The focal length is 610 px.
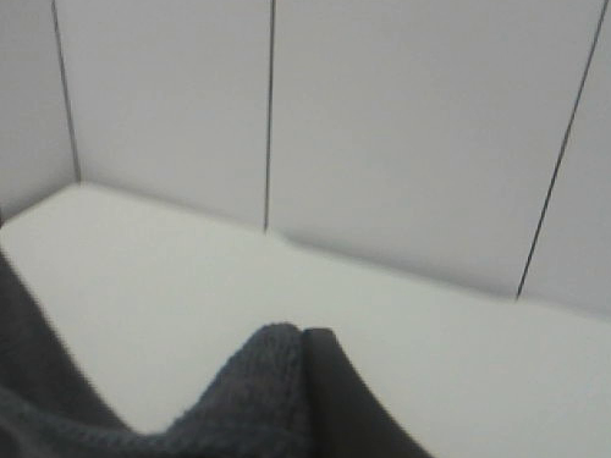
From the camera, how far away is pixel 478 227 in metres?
0.691

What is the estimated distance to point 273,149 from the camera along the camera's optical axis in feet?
2.404

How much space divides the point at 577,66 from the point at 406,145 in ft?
0.596

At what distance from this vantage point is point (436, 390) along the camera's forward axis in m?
0.590

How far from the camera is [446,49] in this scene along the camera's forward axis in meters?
0.603

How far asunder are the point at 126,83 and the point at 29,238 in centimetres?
22.3

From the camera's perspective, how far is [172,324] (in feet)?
2.078

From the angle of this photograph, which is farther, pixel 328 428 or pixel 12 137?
pixel 12 137

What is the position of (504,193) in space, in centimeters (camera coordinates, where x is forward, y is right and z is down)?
(66.0, 21.2, -3.8)

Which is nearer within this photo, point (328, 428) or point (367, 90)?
point (328, 428)

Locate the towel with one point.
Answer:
(234, 414)

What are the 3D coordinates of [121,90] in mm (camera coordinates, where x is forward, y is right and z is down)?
(768, -233, -175)

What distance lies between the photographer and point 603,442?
1.820ft

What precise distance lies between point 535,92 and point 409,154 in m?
0.142

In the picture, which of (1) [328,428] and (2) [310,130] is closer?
(1) [328,428]

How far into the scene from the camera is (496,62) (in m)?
0.593

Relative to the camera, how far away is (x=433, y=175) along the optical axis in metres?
0.677

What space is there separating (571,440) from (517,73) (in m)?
0.339
